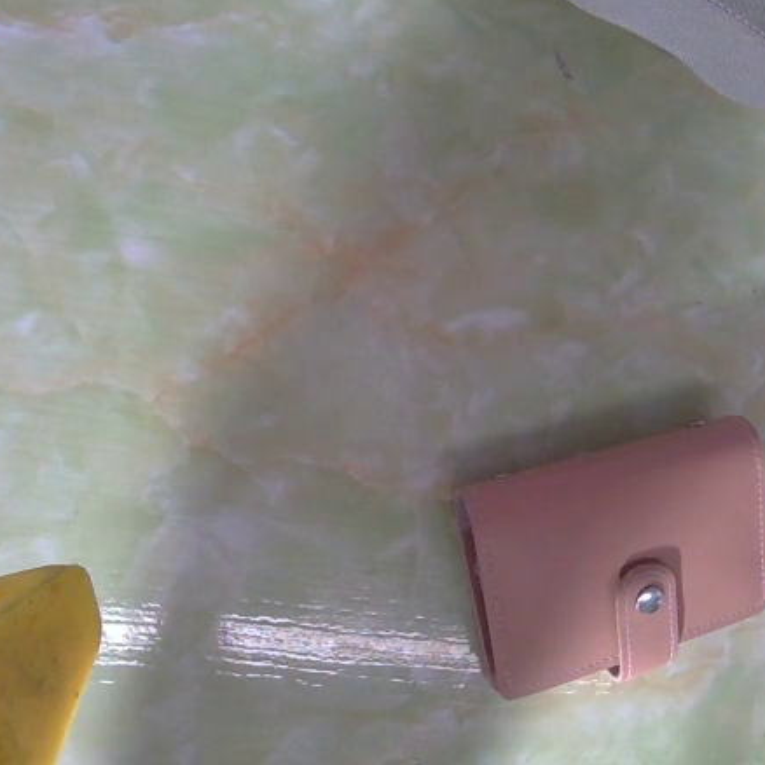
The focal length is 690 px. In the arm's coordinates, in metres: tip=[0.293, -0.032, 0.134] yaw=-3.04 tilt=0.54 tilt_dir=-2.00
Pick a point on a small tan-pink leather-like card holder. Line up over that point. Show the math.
Small tan-pink leather-like card holder: pixel (620, 554)
Where the gripper would land: (322, 422)
Error right in the image ≈ 0.092 m
Error up in the image ≈ -0.044 m
Image right, in the arm's axes = (cos(yaw), sin(yaw)) = (cos(-3.04), sin(-3.04)) = (-0.995, -0.101)
Image up, in the arm's axes = (-sin(yaw), cos(yaw)) = (0.101, -0.995)
Move = error right * image right + error up * image up = 0.092 * (-0.995, -0.101) + (-0.044) * (0.101, -0.995) = (-0.096, 0.034) m
New position = tip + move = (0.293, -0.032) + (-0.096, 0.034) = (0.197, 0.002) m
Length of the move = sqrt((-0.096)^2 + 0.034^2) = 0.102 m
Lined up already (within 0.02 m)? 0.102 >= 0.02, so no
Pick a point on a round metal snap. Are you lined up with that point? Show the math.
Round metal snap: pixel (650, 598)
Where the gripper would land: (322, 422)
Error right in the image ≈ 0.102 m
Error up in the image ≈ -0.058 m
Image right, in the arm's axes = (cos(yaw), sin(yaw)) = (cos(-3.04), sin(-3.04)) = (-0.995, -0.101)
Image up, in the arm's axes = (-sin(yaw), cos(yaw)) = (0.101, -0.995)
Move = error right * image right + error up * image up = 0.102 * (-0.995, -0.101) + (-0.058) * (0.101, -0.995) = (-0.107, 0.047) m
New position = tip + move = (0.293, -0.032) + (-0.107, 0.047) = (0.186, 0.015) m
Length of the move = sqrt((-0.107)^2 + 0.047^2) = 0.117 m
Lined up (within 0.02 m)? 0.117 >= 0.02, so no
